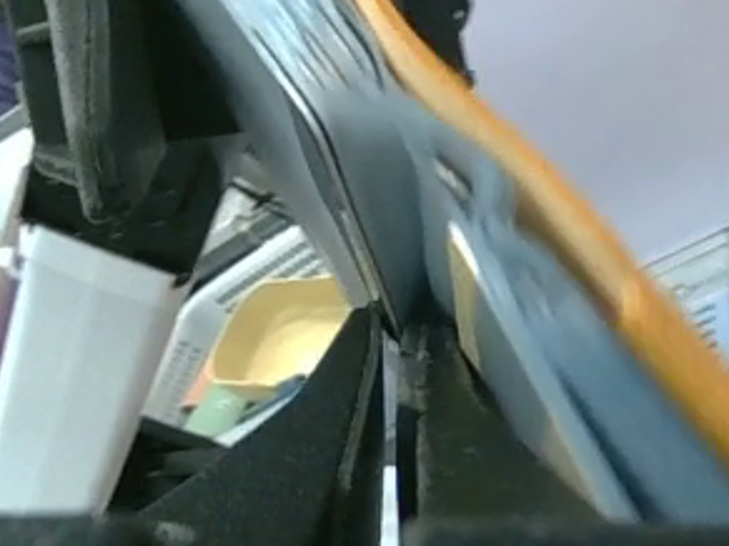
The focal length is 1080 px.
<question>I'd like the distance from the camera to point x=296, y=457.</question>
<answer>0.09 meters.</answer>
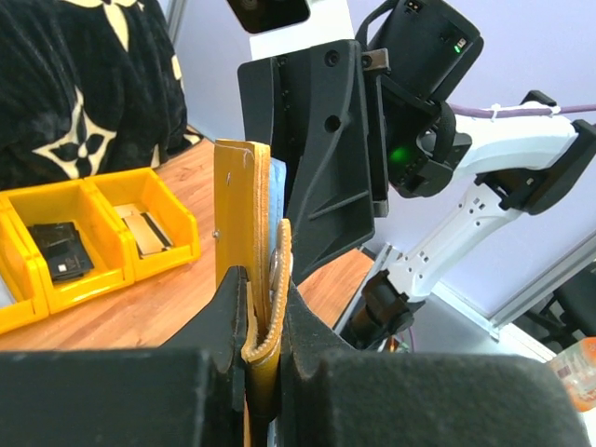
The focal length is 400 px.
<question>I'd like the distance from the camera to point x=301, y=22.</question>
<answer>0.21 meters.</answer>
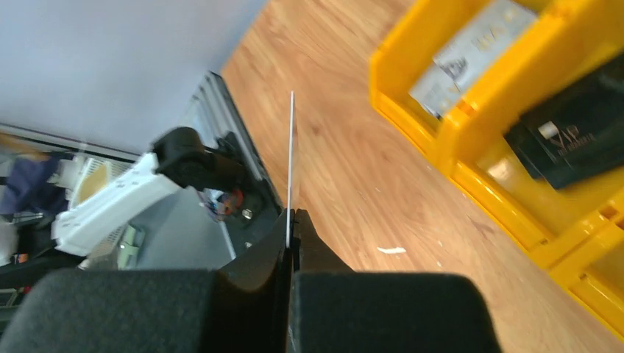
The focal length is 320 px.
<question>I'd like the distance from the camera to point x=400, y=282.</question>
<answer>0.03 meters.</answer>
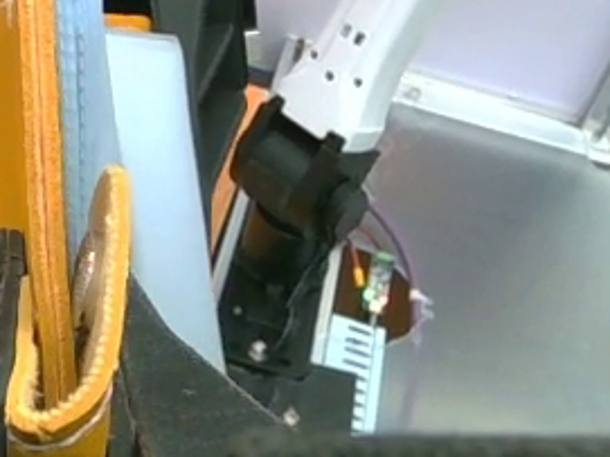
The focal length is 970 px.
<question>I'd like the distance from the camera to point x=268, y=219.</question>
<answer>0.69 meters.</answer>
